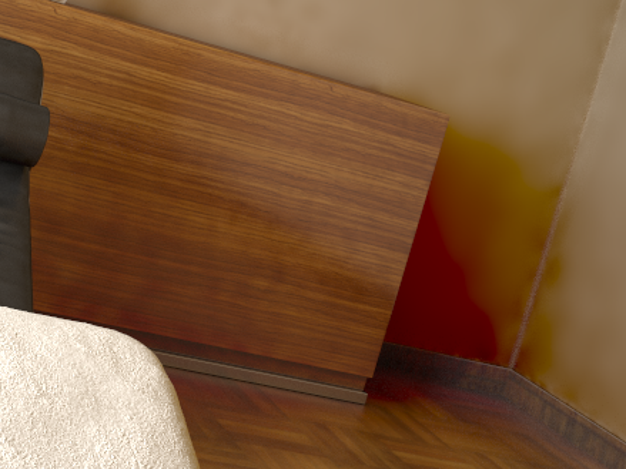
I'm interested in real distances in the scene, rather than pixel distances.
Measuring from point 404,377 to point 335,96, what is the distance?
1.21m

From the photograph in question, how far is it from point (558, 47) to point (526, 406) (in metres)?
1.22

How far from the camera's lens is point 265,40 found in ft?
13.0

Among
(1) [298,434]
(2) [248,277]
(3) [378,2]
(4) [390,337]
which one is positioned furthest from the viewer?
(4) [390,337]

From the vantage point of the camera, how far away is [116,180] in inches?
134

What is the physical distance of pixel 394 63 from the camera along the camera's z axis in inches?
163

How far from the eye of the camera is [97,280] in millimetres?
3456

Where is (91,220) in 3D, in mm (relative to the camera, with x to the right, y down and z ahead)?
(-596, -35, 3405)

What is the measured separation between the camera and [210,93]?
11.3 feet

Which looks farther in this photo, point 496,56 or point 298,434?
point 496,56

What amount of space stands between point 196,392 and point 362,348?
1.97 feet

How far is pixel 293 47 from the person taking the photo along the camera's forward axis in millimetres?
3991

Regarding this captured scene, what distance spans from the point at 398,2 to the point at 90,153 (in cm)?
127

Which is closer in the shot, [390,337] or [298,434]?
[298,434]

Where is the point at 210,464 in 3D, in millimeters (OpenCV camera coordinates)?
(-238, 516, 2973)

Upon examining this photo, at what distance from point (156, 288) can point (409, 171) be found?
824 mm

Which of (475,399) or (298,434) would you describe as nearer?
(298,434)

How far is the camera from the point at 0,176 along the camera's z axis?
254 cm

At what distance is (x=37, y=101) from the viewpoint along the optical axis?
2.65 m

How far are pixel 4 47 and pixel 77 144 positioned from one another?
68cm

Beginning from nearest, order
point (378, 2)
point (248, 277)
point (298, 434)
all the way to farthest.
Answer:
point (298, 434), point (248, 277), point (378, 2)

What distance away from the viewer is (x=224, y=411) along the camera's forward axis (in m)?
3.39

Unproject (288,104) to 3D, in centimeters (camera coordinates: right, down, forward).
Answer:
(-7, -36, 355)
